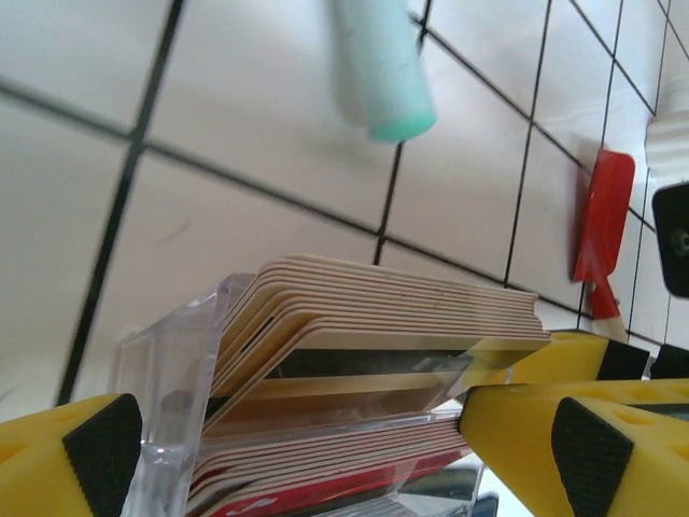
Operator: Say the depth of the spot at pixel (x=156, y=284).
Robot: Around 12.6 centimetres.
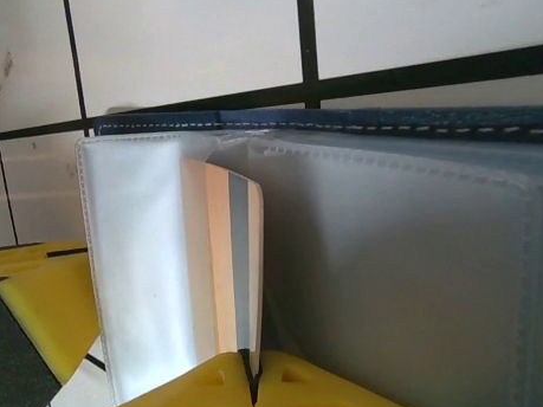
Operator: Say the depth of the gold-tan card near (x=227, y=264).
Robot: Around 10.9 centimetres.
